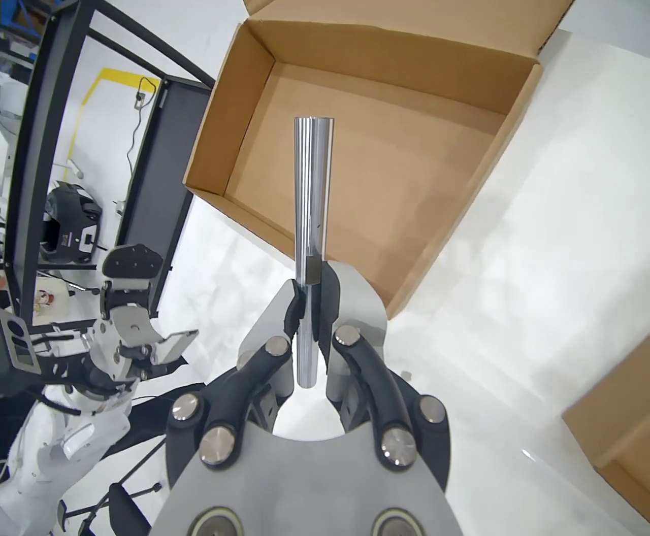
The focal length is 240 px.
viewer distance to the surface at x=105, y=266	238 millimeters
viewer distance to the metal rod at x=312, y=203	101 millimeters
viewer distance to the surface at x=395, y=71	247 millimeters
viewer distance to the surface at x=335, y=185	307 millimeters
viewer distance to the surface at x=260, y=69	324 millimeters
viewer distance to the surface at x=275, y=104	348 millimeters
